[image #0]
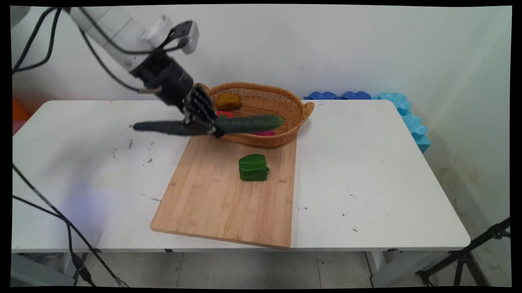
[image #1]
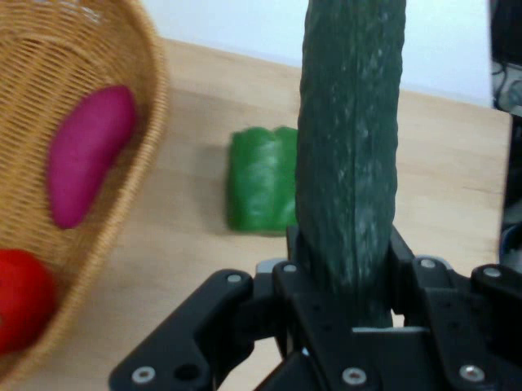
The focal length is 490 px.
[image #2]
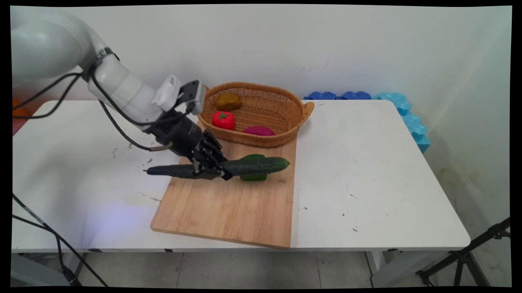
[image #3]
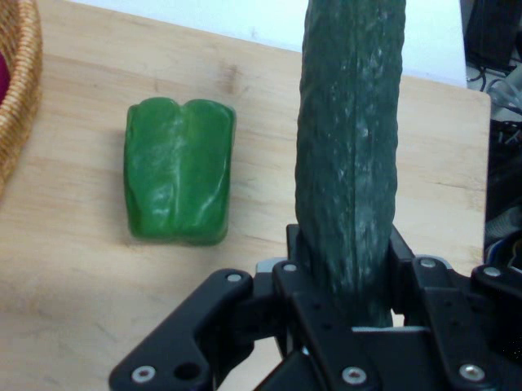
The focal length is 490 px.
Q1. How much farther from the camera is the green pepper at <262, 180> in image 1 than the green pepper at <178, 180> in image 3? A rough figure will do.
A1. 9 centimetres

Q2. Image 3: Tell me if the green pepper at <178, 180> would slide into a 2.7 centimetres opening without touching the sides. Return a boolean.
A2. false

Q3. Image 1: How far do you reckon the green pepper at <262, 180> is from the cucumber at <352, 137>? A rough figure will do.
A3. 19 centimetres

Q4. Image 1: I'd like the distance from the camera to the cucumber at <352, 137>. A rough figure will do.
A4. 16 centimetres

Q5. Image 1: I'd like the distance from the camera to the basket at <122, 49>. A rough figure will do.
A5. 41 centimetres

